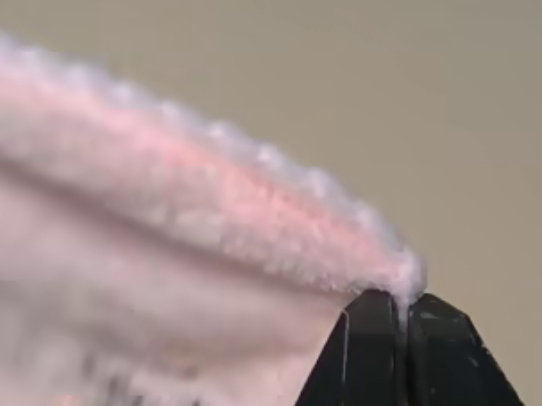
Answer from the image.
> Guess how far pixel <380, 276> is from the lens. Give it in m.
0.140 m
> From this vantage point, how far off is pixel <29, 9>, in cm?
60.4 cm
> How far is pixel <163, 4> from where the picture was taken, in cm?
61.6 cm
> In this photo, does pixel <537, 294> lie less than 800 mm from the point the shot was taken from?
yep
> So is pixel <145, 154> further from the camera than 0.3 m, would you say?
nope
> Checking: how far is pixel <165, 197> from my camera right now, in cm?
16.7 cm
